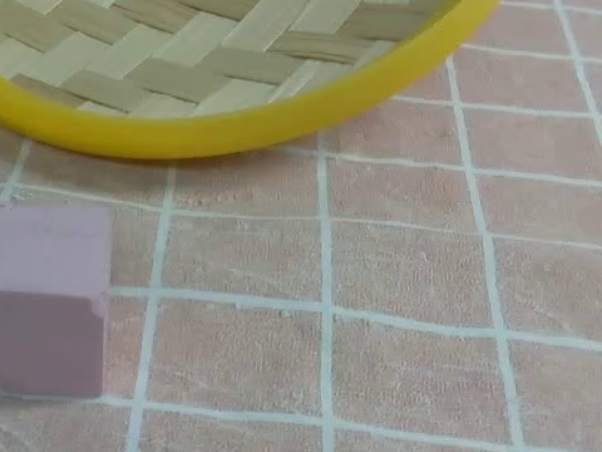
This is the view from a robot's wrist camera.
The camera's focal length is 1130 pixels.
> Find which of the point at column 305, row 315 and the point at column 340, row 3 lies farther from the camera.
The point at column 340, row 3.
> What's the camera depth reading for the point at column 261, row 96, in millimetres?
About 368 millimetres.
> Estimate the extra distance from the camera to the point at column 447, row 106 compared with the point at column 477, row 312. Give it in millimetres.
About 85 millimetres.
